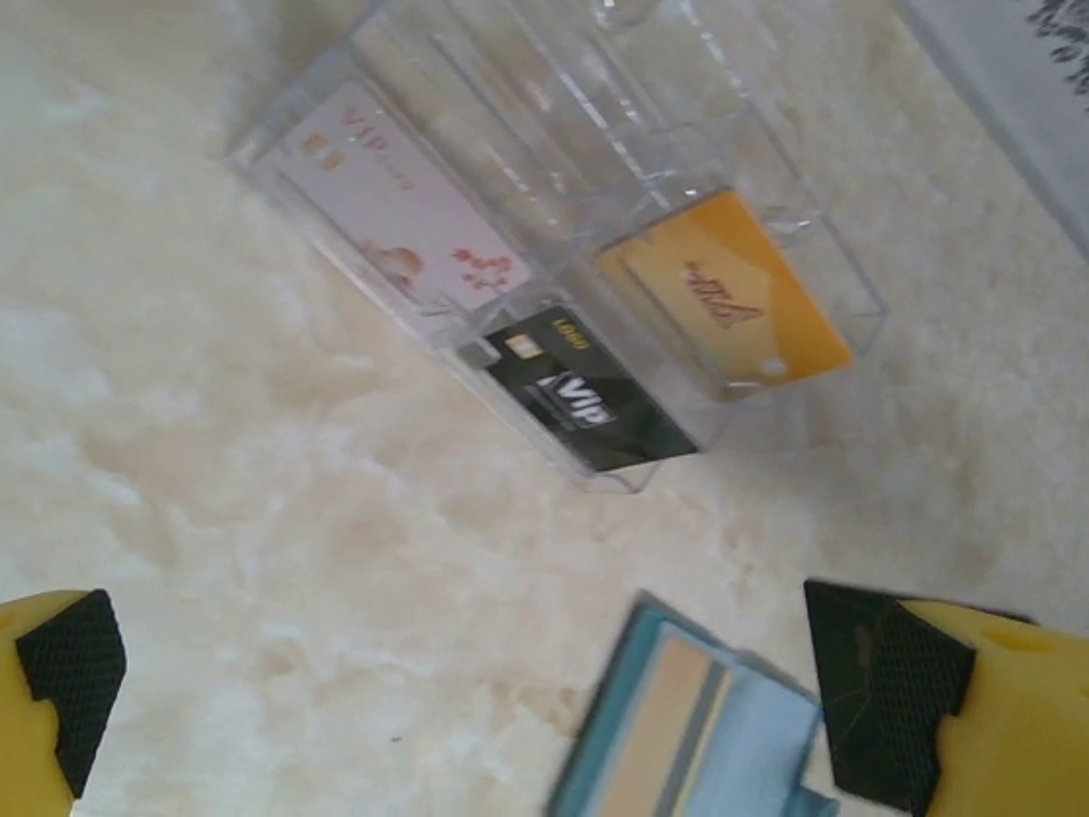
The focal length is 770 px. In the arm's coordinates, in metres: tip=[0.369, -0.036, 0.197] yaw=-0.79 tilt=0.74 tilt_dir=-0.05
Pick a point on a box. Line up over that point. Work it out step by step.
Box: at (522, 55)
Going straight down, the gripper lands at: (176, 466)
Offset right in the picture ≈ 0.131 m
Offset up in the picture ≈ 0.160 m
Picture right, in the arm's axes = (cos(yaw), sin(yaw)) = (cos(-0.79), sin(-0.79)) = (0.704, -0.710)
Picture up, in the arm's axes = (-sin(yaw), cos(yaw)) = (0.710, 0.704)
Move = offset right × picture right + offset up × picture up = 0.131 × (0.704, -0.710) + 0.160 × (0.710, 0.704) = (0.206, 0.020) m
Goal = tip + move = (0.369, -0.036) + (0.206, 0.020) = (0.575, -0.016) m
Distance to move = √(0.206² + 0.020²) = 0.207 m
Lined up before moving (within 0.02 m)? 0.207 ≥ 0.02, so no
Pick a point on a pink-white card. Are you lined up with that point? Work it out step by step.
Pink-white card: at (395, 212)
Going straight down, the gripper lands at: (176, 466)
Offset right in the picture ≈ 0.060 m
Offset up in the picture ≈ 0.084 m
Picture right, in the arm's axes = (cos(yaw), sin(yaw)) = (cos(-0.79), sin(-0.79)) = (0.704, -0.710)
Picture up, in the arm's axes = (-sin(yaw), cos(yaw)) = (0.710, 0.704)
Move = offset right × picture right + offset up × picture up = 0.060 × (0.704, -0.710) + 0.084 × (0.710, 0.704) = (0.102, 0.017) m
Goal = tip + move = (0.369, -0.036) + (0.102, 0.017) = (0.471, -0.019) m
Distance to move = √(0.102² + 0.017²) = 0.103 m
Lined up (within 0.02 m)? 0.103 ≥ 0.02, so no
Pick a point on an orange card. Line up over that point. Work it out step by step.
Orange card: at (728, 290)
Going straight down, the gripper lands at: (176, 466)
Offset right in the picture ≈ 0.163 m
Offset up in the picture ≈ 0.059 m
Picture right, in the arm's axes = (cos(yaw), sin(yaw)) = (cos(-0.79), sin(-0.79)) = (0.704, -0.710)
Picture up, in the arm's axes = (-sin(yaw), cos(yaw)) = (0.710, 0.704)
Move = offset right × picture right + offset up × picture up = 0.163 × (0.704, -0.710) + 0.059 × (0.710, 0.704) = (0.157, -0.074) m
Goal = tip + move = (0.369, -0.036) + (0.157, -0.074) = (0.526, -0.110) m
Distance to move = √(0.157² + (-0.074)²) = 0.174 m
Lined up before moving (within 0.02 m)? 0.174 ≥ 0.02, so no
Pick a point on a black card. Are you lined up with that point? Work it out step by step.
Black card: at (581, 391)
Going straight down, the gripper lands at: (176, 466)
Offset right in the picture ≈ 0.137 m
Offset up in the picture ≈ 0.023 m
Picture right, in the arm's axes = (cos(yaw), sin(yaw)) = (cos(-0.79), sin(-0.79)) = (0.704, -0.710)
Picture up, in the arm's axes = (-sin(yaw), cos(yaw)) = (0.710, 0.704)
Move = offset right × picture right + offset up × picture up = 0.137 × (0.704, -0.710) + 0.023 × (0.710, 0.704) = (0.113, -0.081) m
Goal = tip + move = (0.369, -0.036) + (0.113, -0.081) = (0.482, -0.117) m
Distance to move = √(0.113² + (-0.081)²) = 0.139 m
Lined up (within 0.02 m)? 0.139 ≥ 0.02, so no
